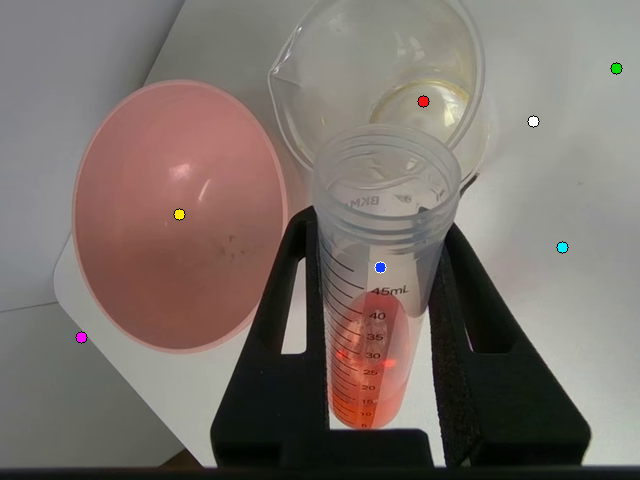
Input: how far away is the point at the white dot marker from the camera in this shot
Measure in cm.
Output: The camera is 23.3 centimeters from the point at the white dot marker.
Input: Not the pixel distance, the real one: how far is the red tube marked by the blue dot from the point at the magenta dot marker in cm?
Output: About 45.2 centimeters, straight-line.
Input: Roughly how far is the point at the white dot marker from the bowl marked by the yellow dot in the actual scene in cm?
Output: Somewhere around 23.4 centimeters.
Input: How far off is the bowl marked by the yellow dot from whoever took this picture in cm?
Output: Roughly 30.7 centimeters.
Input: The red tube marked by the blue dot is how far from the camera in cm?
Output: Close to 9.9 centimeters.
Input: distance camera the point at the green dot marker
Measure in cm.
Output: It's 21.6 centimeters away.
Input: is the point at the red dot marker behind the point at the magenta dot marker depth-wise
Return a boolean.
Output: false
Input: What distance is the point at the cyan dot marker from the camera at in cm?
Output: I'd say 23.0 centimeters.
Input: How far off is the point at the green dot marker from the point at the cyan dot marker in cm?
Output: I'd say 9.7 centimeters.
